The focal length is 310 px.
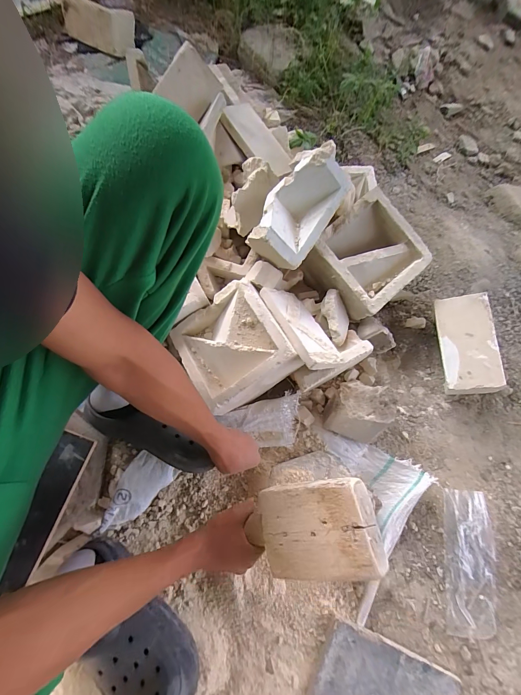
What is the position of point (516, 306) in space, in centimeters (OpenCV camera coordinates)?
(65.6, -10.5, 78.7)

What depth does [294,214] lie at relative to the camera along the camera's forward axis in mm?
614

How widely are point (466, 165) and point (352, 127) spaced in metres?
0.67

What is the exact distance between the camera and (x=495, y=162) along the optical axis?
126.8 centimetres

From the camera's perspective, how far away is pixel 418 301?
76.4 cm

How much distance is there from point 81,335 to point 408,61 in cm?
184.6

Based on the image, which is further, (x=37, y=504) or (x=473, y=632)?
(x=473, y=632)

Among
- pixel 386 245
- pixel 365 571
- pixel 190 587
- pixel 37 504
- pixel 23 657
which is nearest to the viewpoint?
pixel 23 657

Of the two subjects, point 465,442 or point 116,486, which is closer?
point 116,486

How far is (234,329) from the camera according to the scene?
1.951ft

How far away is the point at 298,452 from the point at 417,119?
1506 mm

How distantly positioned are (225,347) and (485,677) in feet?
2.38

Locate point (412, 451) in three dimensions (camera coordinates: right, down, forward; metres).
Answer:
(0.321, 0.220, 0.648)

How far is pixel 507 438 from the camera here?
2.175 feet

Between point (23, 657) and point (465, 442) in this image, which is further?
point (465, 442)

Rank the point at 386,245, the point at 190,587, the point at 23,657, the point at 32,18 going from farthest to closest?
the point at 32,18 > the point at 386,245 > the point at 190,587 > the point at 23,657

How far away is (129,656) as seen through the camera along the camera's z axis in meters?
0.42

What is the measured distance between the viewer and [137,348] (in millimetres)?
315

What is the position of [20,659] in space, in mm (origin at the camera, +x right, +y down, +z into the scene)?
(-198, 257, 253)

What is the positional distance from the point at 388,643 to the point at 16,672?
1.795ft

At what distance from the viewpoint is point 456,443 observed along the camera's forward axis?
2.173 feet

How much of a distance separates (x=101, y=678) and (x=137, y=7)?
1.59 metres

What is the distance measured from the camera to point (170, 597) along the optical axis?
0.51 metres
